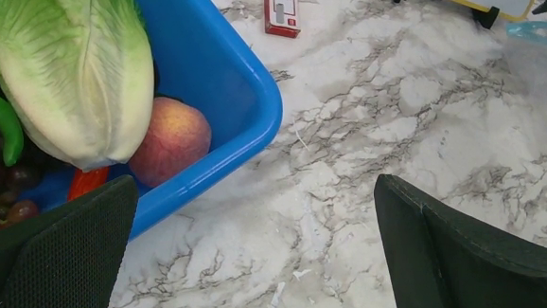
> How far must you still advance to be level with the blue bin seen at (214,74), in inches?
6.3in.
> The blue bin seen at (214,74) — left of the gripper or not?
Yep.
